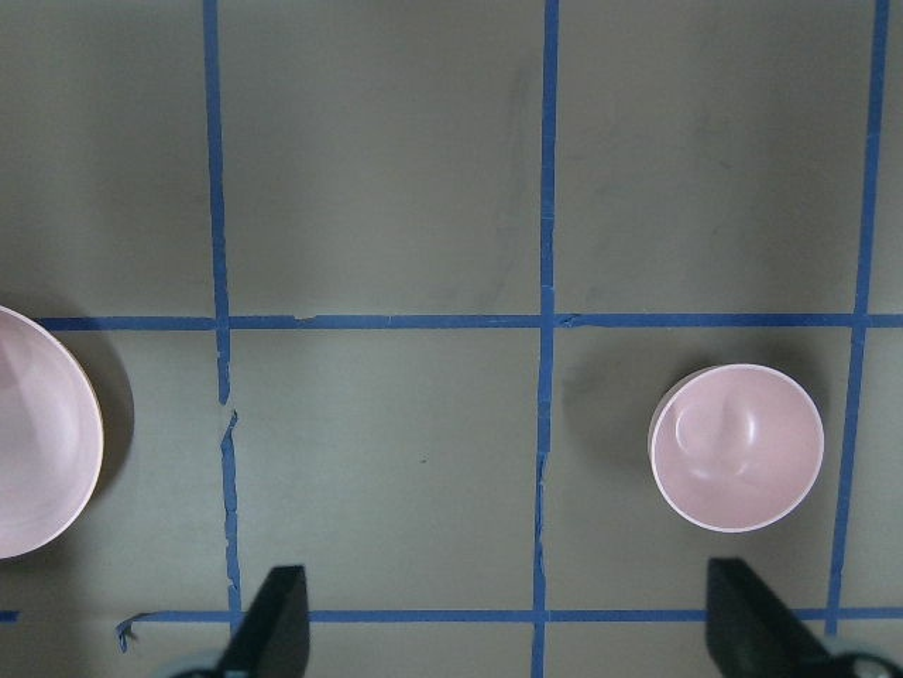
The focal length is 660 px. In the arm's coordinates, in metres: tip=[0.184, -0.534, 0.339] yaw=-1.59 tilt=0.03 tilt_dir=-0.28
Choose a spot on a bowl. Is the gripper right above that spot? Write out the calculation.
Bowl: at (735, 431)
Where the gripper would land: (470, 384)
Offset right in the picture ~ 0.203 m
Offset up in the picture ~ -0.042 m
Picture right, in the arm's axes = (cos(yaw), sin(yaw)) = (cos(-1.59), sin(-1.59)) = (-0.019, -1.000)
Picture up, in the arm's axes = (-sin(yaw), cos(yaw)) = (1.000, -0.019)
Move = offset right * picture right + offset up * picture up = 0.203 * (-0.019, -1.000) + (-0.042) * (1.000, -0.019) = (-0.046, -0.202) m
Goal = tip + move = (0.184, -0.534) + (-0.046, -0.202) = (0.138, -0.736) m
Distance to move = sqrt((-0.046)**2 + (-0.202)**2) = 0.207 m
Lined up (within 0.02 m)? 0.207 >= 0.02, so no
